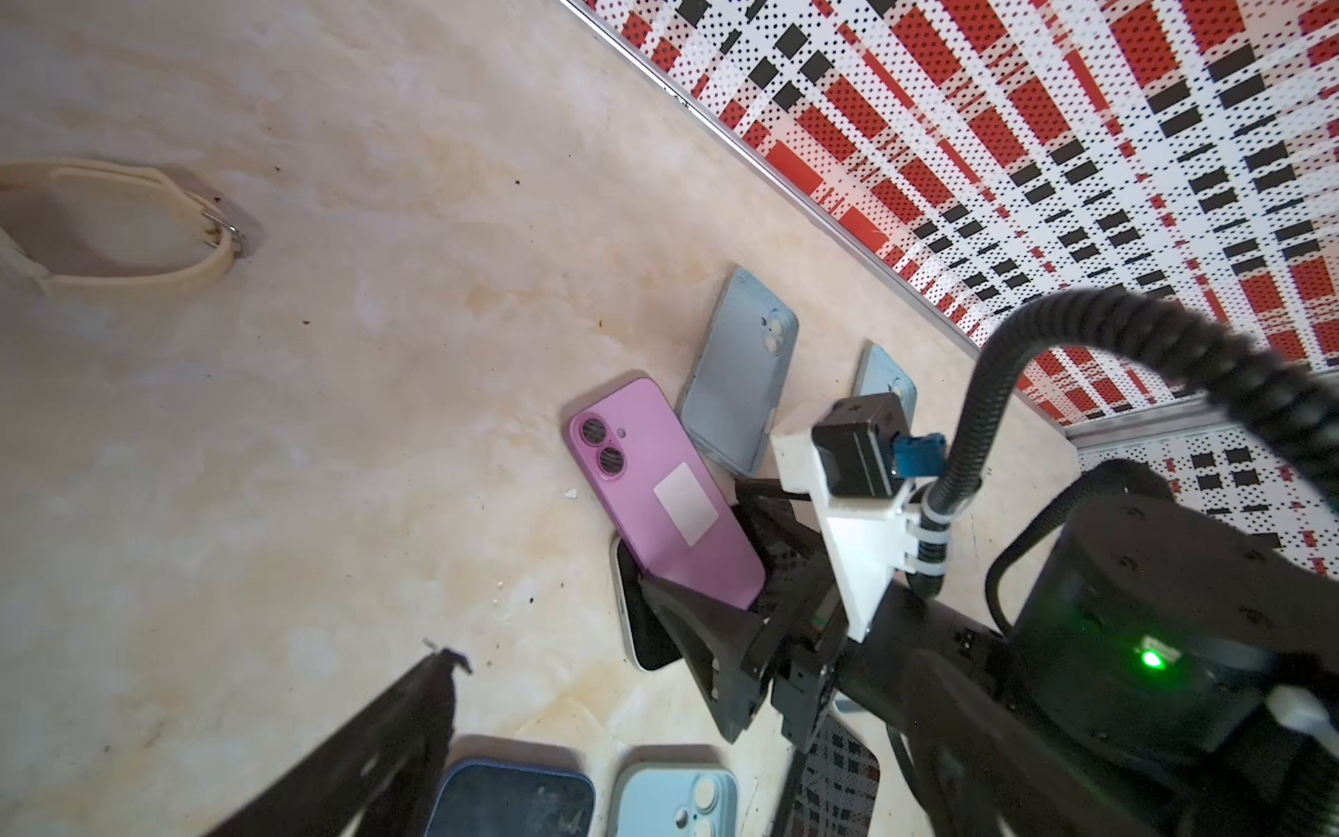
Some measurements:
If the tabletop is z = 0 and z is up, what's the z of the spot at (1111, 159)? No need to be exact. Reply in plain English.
Measured up from the tabletop, the spot at (1111, 159) is at 19 centimeters.
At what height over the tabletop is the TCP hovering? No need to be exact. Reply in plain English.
The tool tip's height over the tabletop is 16 centimeters.
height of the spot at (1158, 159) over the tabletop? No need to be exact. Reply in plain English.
Measured up from the tabletop, the spot at (1158, 159) is at 21 centimeters.
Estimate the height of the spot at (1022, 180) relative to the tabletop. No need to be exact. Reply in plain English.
Relative to the tabletop, the height of the spot at (1022, 180) is 13 centimeters.
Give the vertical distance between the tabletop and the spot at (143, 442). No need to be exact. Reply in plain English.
The spot at (143, 442) is 0 centimeters above the tabletop.
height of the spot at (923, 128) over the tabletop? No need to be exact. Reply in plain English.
The spot at (923, 128) is 9 centimeters above the tabletop.
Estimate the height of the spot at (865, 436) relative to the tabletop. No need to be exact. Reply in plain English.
Measured up from the tabletop, the spot at (865, 436) is at 15 centimeters.
